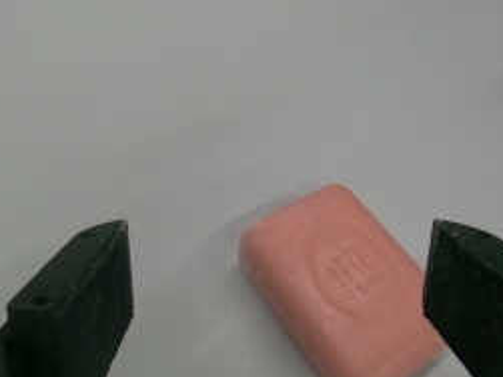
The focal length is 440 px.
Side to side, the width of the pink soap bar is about 3.0 inches.
